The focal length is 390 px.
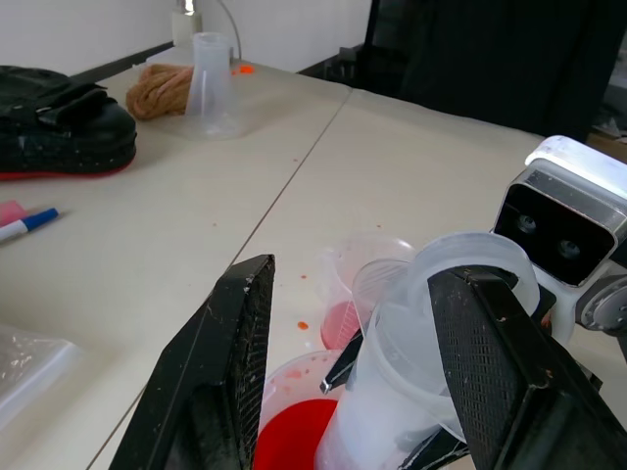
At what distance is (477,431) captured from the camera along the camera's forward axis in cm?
7.2

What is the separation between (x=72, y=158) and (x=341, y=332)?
344 mm

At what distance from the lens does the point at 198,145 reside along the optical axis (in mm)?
532

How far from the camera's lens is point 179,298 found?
1.108 feet

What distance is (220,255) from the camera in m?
0.38

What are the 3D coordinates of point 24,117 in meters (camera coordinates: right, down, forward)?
(-0.290, -0.123, 0.388)

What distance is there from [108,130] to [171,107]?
0.15m

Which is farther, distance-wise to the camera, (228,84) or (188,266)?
(228,84)

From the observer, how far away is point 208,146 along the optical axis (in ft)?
1.75

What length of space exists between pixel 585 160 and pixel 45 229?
43.0 centimetres

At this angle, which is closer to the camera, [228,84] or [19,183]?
[19,183]

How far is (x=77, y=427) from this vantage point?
0.817 feet

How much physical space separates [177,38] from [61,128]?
16.51 inches

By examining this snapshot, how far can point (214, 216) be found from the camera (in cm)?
42.6

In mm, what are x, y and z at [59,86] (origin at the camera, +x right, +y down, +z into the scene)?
(-288, -174, 439)

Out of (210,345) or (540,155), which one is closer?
(210,345)

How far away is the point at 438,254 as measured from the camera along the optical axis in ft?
0.34

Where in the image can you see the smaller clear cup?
(355, 286)
